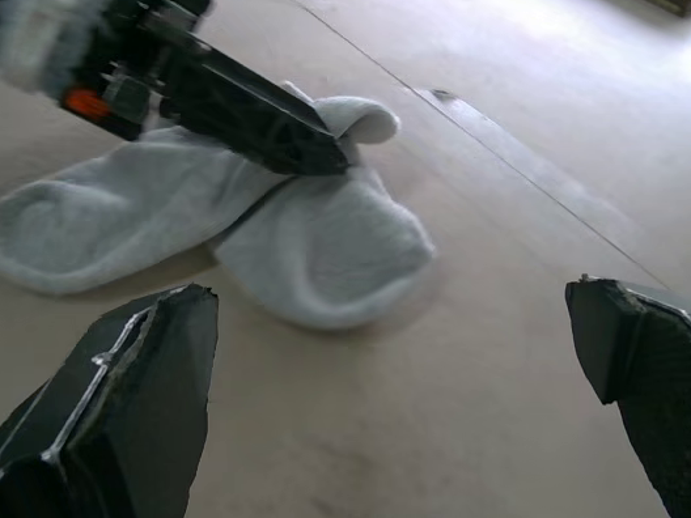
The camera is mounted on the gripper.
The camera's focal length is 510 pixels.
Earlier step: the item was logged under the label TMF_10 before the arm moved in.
Compute the depth of the spot at (416,119) in camera coordinates. Measure in cm. Roughly is fine. Spell it out.
Answer: Twenty-nine centimetres.
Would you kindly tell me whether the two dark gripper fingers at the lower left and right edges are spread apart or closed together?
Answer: They are spread apart.
Check whether the spot at (466,326) lies at a greater depth than the spot at (305,432).
Answer: Yep.
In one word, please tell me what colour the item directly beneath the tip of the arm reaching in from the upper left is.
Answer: Grey
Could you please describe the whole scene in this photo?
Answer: A black robotic gripper arm reaches in from the upper left and touches soft grey fabric items that look like socks, lying on a pale, flat surface. Two dark gripper fingers show at the lower left and right edges. A thin dark line runs diagonally across the surface at the upper right.
I want to know how far the socks at (191,209) is from the camera. Measure in cm. Roughly is fine. Spell it out.
Answer: Twenty-one centimetres.
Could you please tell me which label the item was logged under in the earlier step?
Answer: The item was logged under the label TMF_10.
Looking at this photo, what's the depth of the spot at (668,306)? Measure in cm. Roughly is fine. Spell it out.
Answer: Eight centimetres.
